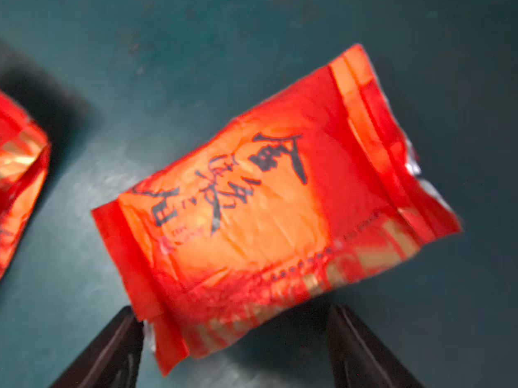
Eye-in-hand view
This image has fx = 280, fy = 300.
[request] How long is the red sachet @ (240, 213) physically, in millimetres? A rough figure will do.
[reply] About 91mm
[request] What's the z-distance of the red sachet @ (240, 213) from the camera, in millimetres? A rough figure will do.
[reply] About 80mm
